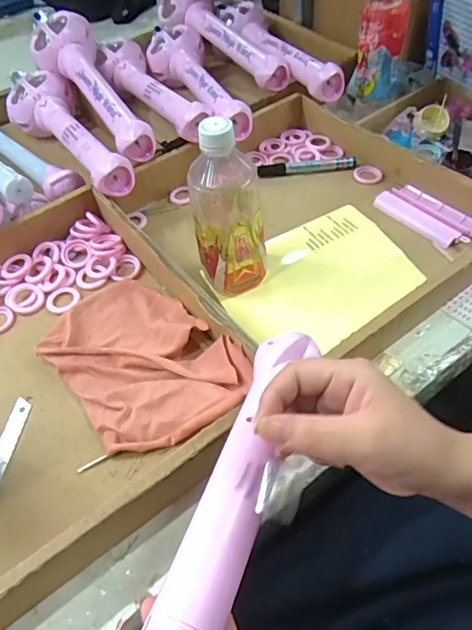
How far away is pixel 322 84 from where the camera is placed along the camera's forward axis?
0.655 metres

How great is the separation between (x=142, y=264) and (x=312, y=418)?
1.162 ft

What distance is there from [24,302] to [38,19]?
19.32 inches

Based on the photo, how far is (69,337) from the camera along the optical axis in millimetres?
491

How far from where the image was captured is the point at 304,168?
654 millimetres

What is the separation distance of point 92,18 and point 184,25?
37.4 cm

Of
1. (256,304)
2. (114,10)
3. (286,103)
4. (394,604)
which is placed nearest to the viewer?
(394,604)

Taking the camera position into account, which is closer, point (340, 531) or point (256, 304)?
point (340, 531)

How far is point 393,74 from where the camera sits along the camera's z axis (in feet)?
2.166

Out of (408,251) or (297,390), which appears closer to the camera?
(297,390)

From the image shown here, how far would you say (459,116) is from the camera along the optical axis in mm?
717

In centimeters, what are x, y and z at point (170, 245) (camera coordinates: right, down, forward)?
(-8.1, -8.7, 59.2)

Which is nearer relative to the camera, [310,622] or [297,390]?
[297,390]

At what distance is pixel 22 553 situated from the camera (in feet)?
1.213

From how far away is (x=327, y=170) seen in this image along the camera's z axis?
652 mm

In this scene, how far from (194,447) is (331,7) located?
73.4 centimetres

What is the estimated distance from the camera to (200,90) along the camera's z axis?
2.211ft

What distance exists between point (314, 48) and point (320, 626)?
32.84 inches

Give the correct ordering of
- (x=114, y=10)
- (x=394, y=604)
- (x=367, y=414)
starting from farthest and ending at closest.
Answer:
1. (x=114, y=10)
2. (x=394, y=604)
3. (x=367, y=414)

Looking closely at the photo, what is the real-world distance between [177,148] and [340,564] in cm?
52.5

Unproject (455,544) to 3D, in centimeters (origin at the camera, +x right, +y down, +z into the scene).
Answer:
(18.5, 19.4, 39.9)

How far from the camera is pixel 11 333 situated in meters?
0.513

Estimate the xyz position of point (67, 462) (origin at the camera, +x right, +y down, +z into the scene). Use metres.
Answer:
(-0.147, 0.129, 0.414)
